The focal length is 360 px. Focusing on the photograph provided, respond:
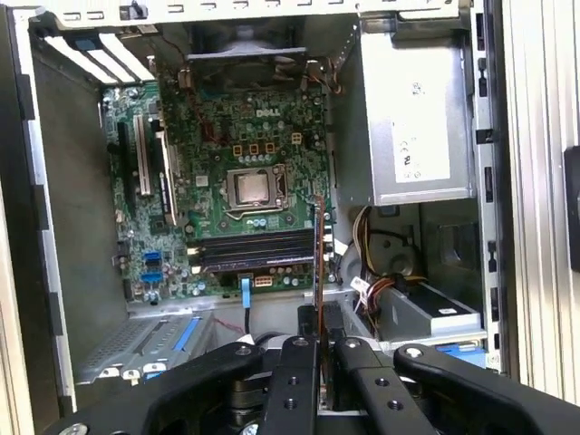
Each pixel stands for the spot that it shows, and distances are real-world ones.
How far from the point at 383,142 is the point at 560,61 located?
13.30 inches

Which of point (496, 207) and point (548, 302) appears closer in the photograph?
point (496, 207)

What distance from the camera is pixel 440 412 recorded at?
101mm

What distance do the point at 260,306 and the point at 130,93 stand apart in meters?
0.285

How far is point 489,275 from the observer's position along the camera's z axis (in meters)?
0.273

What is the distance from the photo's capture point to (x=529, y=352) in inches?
18.01

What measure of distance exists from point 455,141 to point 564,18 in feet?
1.059

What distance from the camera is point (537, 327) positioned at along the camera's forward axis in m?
0.450

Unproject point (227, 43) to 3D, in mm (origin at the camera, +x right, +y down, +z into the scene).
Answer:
(-47, -132, 263)

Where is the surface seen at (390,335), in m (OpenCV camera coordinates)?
(0.108, 0.124, 0.388)

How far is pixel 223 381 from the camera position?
102 mm

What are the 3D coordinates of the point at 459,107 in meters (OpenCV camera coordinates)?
(0.129, -0.087, 0.272)

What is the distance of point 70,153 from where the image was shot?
328 millimetres

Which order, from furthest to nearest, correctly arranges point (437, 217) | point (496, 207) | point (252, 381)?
point (437, 217) → point (496, 207) → point (252, 381)

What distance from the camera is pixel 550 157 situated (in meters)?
0.440

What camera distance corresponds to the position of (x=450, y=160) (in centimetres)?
27.4

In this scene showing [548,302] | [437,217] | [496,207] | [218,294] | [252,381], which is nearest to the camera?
[252,381]

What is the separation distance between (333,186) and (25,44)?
11.94 inches

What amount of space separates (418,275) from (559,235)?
0.187 meters

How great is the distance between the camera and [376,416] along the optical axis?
0.077m

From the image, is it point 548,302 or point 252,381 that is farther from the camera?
point 548,302

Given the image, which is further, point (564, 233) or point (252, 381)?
point (564, 233)

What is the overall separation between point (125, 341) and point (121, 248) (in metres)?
0.106
